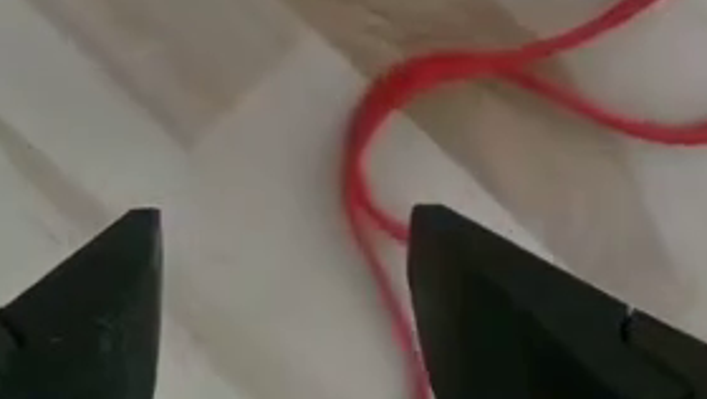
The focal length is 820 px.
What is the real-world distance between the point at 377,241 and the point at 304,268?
14mm

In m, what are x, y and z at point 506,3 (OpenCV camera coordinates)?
(0.024, -0.031, 0.133)

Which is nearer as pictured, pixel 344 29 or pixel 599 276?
pixel 344 29

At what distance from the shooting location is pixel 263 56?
131 millimetres

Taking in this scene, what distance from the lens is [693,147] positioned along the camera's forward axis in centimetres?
14.7

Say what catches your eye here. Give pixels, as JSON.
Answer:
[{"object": "thin red rubber band", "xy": [609, 71]}]

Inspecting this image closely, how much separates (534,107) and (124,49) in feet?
0.22

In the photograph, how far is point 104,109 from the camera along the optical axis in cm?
13.1

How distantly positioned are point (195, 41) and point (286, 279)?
0.149ft

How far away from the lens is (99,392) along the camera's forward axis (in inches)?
2.79

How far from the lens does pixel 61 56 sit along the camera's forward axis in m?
0.13

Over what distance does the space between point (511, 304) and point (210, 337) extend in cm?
8.0

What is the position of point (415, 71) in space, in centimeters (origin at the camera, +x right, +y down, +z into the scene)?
(1.0, -2.1, 13.5)

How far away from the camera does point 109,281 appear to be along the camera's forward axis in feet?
0.27

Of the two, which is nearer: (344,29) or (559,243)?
(344,29)

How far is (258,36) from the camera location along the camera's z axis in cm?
13.0

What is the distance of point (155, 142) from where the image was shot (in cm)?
13.5
